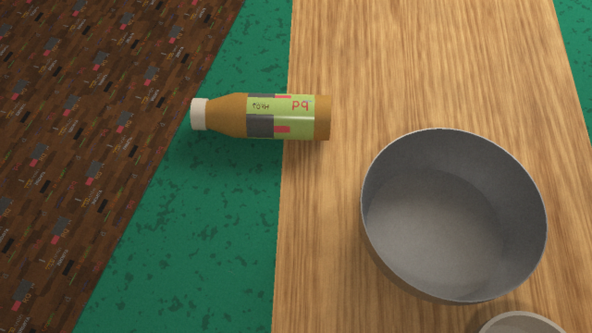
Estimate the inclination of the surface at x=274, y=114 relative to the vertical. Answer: 63°
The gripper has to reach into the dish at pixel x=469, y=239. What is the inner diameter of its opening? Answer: 14.2 cm
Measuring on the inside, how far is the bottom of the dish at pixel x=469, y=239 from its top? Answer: 5.3 cm
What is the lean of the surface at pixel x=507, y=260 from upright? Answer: 23°
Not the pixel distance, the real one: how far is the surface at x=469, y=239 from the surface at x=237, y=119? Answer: 23.0 cm
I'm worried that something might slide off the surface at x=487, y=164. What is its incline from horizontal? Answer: 79°
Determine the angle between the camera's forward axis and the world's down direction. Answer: 26°
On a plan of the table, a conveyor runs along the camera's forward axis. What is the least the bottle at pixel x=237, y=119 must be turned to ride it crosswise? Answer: 2°
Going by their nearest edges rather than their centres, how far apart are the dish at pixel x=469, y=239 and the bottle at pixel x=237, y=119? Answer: 5.4 cm
